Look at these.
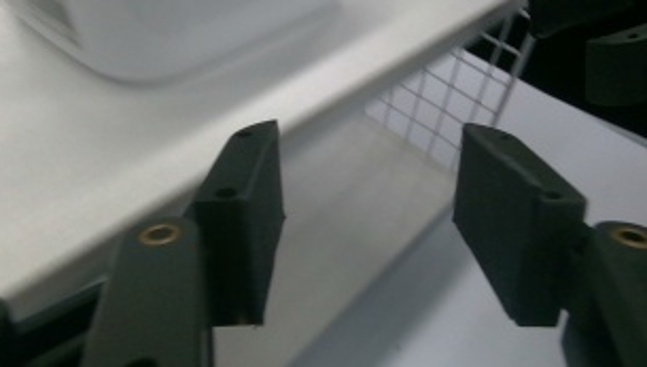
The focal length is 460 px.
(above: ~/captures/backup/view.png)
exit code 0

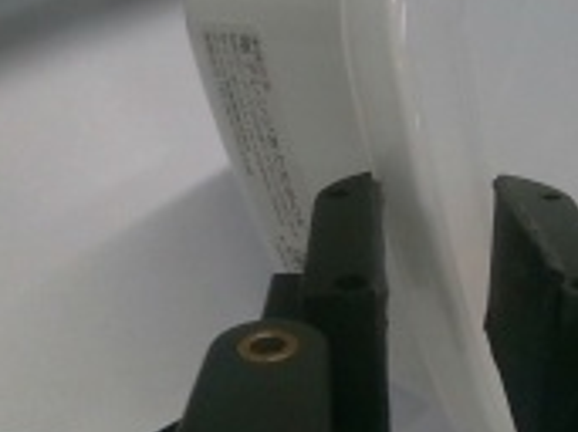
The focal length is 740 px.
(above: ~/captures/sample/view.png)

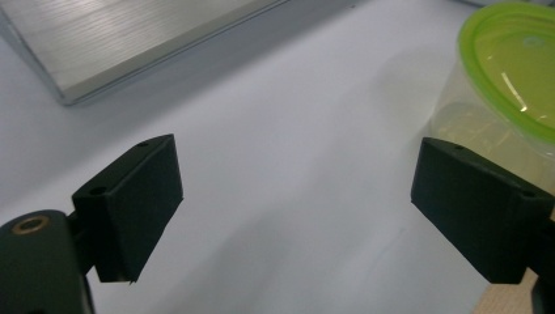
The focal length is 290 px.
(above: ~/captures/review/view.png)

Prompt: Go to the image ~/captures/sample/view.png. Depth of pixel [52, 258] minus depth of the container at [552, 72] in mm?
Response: ~41 mm

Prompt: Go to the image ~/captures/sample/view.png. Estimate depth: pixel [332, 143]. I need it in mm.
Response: ~130 mm

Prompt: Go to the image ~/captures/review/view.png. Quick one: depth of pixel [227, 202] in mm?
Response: ~154 mm

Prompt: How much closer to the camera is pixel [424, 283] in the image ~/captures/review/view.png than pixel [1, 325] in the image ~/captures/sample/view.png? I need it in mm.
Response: 24 mm

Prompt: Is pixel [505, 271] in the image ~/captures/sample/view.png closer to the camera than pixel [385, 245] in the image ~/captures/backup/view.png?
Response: Yes

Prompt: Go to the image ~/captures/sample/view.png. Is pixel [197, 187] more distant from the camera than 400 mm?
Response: No

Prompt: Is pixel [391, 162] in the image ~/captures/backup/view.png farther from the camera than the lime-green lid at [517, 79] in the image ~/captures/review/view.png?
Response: Yes

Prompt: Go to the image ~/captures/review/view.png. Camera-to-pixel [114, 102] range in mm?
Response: ~188 mm

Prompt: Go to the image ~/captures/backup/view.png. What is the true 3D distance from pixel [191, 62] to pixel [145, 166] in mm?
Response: ~64 mm

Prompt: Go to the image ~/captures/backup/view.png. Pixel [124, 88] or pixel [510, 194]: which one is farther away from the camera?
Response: Pixel [124, 88]

